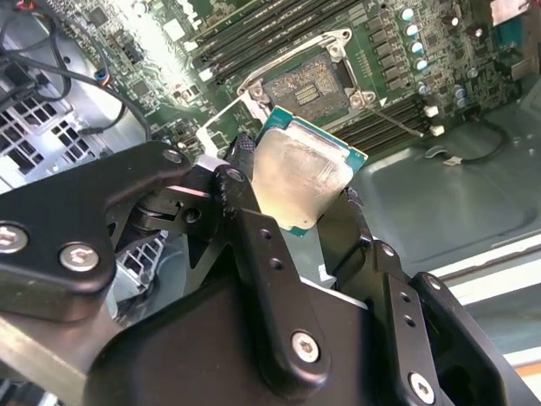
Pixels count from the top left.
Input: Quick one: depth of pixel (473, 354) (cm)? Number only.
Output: 8.9
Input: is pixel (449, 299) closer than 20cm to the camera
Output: Yes
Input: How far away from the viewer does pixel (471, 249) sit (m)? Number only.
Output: 0.215
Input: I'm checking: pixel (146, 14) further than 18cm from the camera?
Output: Yes
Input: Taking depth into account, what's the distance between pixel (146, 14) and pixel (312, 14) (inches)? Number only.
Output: 4.9
